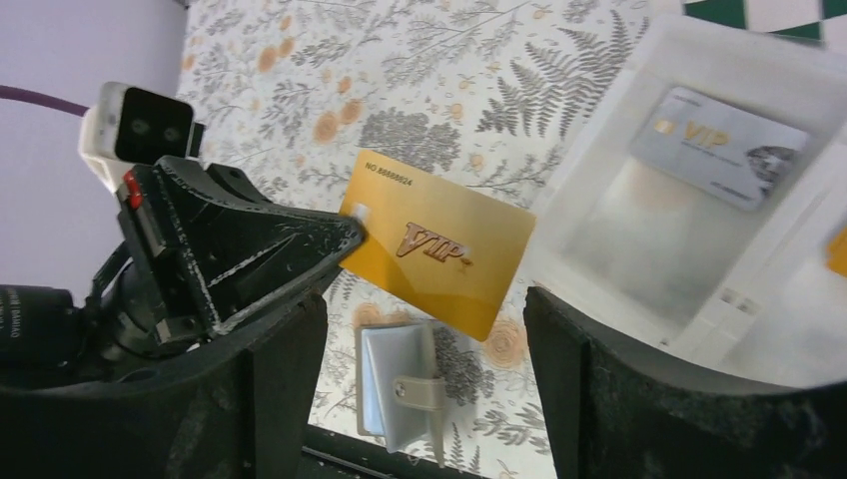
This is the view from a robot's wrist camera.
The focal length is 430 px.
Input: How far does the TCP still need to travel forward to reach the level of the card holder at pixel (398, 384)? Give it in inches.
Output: Roughly 1.7 in
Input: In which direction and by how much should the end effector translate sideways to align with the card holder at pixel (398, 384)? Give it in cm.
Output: 2.1 cm left
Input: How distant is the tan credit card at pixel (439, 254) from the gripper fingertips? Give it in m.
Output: Roughly 0.027 m
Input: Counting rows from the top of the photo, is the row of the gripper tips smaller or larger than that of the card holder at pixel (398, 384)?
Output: Smaller
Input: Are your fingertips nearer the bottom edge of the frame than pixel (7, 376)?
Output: No
